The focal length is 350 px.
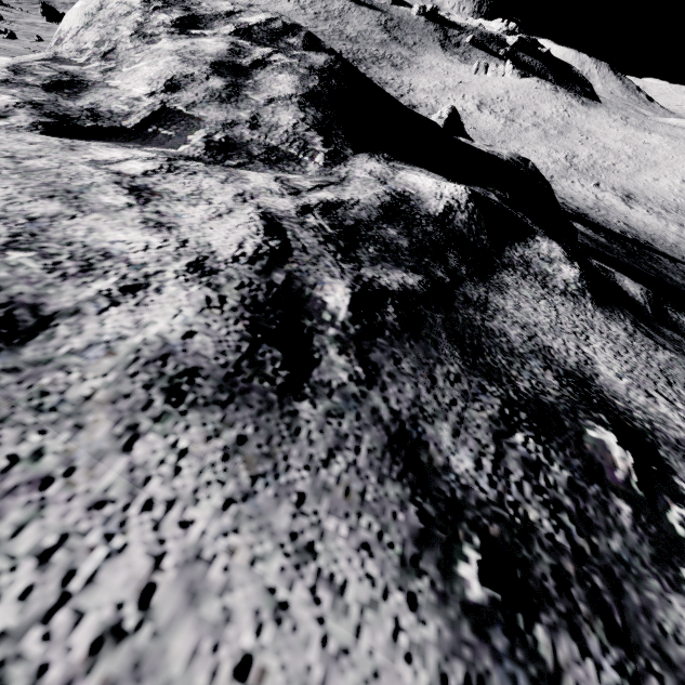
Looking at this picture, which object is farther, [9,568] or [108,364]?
[108,364]

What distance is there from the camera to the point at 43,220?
1.50 meters

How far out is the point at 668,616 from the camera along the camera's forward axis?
0.99 meters

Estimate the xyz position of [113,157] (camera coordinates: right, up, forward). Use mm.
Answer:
(-1467, 1182, 2208)

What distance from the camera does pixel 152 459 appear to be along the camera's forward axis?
0.87m

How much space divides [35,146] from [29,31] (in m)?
39.7

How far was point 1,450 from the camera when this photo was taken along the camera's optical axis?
0.79 meters

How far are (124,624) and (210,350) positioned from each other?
2.37 feet

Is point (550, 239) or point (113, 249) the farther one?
point (550, 239)

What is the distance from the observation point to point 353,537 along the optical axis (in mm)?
881

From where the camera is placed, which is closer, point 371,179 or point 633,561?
point 633,561

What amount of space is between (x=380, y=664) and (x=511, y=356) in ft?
4.88

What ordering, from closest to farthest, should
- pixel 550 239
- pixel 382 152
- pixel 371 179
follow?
pixel 371 179, pixel 550 239, pixel 382 152

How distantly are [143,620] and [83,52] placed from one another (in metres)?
5.86

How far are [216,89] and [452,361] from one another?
371cm

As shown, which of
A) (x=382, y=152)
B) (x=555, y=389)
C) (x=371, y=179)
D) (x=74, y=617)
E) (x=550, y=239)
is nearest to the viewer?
(x=74, y=617)

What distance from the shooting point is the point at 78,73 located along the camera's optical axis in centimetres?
367

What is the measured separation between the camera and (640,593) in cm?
103

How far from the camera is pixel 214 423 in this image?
0.98m

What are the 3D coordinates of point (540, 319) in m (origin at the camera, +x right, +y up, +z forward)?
(1.28, 0.15, 2.24)

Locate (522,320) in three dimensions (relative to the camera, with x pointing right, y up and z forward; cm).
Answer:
(111, 13, 215)

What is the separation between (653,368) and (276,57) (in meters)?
4.94

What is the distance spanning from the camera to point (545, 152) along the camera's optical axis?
4291cm
